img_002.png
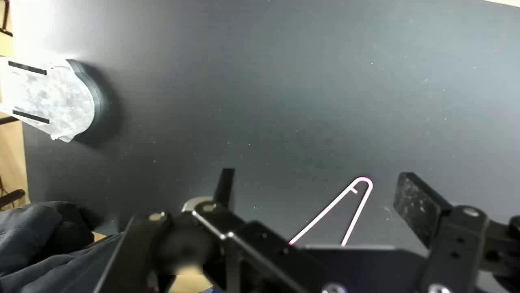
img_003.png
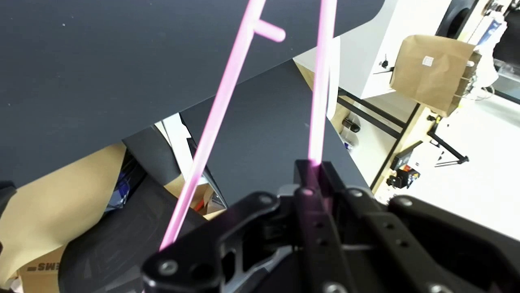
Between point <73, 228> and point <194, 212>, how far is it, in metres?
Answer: approx. 0.415 m
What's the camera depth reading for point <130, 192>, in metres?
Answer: approx. 1.008 m
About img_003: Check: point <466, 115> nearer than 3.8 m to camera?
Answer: yes
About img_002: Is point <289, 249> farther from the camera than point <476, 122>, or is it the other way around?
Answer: point <476, 122>
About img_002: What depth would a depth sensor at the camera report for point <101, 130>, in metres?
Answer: approx. 0.691 m
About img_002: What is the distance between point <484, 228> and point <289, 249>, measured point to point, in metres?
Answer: approx. 0.073 m
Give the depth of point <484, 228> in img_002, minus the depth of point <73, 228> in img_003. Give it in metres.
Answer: -0.812 m
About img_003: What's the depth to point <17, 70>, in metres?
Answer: approx. 0.403 m
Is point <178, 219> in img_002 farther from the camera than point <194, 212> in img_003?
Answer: no
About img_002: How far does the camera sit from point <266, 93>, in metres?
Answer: approx. 0.589 m
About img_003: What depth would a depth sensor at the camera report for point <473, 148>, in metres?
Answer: approx. 1.786 m
